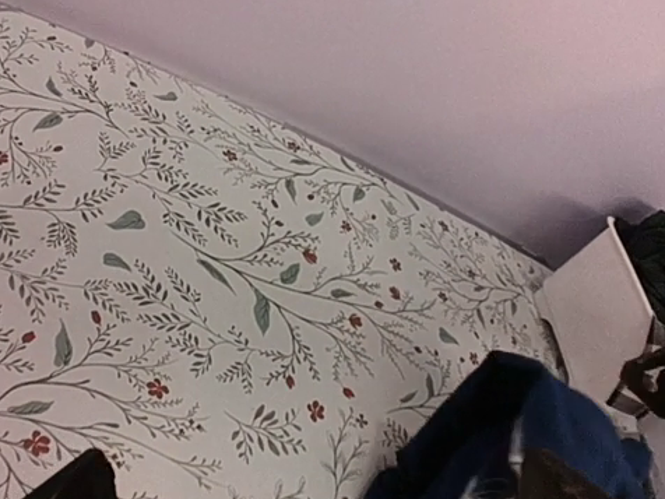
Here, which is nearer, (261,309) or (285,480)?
(285,480)

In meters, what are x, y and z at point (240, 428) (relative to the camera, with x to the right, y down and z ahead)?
(-0.064, 0.127, 0.317)

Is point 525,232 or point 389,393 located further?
point 525,232

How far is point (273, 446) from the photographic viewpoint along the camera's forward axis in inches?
12.74

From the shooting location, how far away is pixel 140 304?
320 millimetres

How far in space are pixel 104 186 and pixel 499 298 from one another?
51.1cm

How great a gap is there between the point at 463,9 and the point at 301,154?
0.797 ft

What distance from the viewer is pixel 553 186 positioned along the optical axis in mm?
678

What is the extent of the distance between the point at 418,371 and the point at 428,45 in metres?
0.35

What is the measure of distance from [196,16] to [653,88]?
0.59m

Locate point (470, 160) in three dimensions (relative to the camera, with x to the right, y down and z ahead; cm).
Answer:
(18.9, -12.2, 62.8)

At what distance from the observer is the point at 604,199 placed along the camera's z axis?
0.70m

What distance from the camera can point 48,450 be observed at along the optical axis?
23.0cm

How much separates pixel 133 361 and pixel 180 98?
0.936ft

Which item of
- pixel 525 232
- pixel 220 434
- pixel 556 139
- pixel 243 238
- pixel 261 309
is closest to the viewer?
pixel 220 434

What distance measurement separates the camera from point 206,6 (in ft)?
1.43

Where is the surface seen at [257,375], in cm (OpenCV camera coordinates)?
(-5.6, 9.5, 34.9)

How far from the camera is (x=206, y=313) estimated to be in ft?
1.15

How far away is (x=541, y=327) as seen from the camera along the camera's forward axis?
0.66 meters

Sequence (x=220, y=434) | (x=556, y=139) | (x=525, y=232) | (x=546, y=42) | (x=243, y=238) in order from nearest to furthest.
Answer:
(x=220, y=434)
(x=243, y=238)
(x=546, y=42)
(x=556, y=139)
(x=525, y=232)

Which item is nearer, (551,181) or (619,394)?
(619,394)

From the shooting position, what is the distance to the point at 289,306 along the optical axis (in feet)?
1.32

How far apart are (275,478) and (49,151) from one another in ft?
1.01
